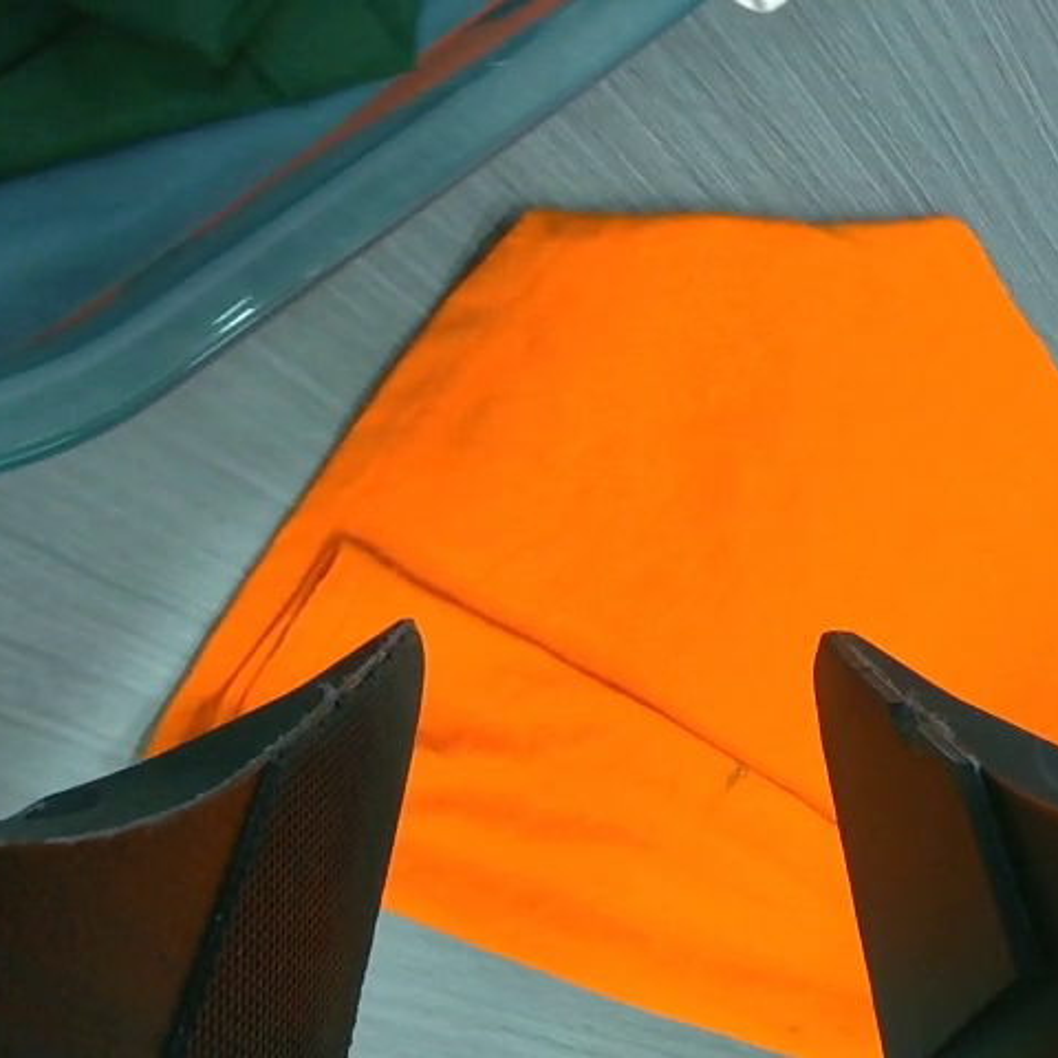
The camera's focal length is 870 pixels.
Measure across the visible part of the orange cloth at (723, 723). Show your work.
Real size ≈ 32.6 cm
Edge pixels: (559, 973), (1006, 294)
Size in the image = √((1006 − 559)² + (973 − 294)²) = 813 px
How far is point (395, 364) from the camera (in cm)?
24.9
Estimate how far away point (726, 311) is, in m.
0.29
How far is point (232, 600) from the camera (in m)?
0.24
